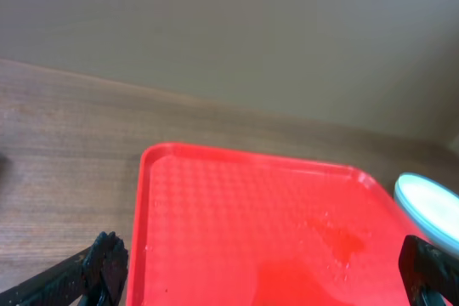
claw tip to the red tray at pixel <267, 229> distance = 25 centimeters
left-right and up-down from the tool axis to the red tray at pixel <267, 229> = right: 1 centimeter / down: 16 centimeters
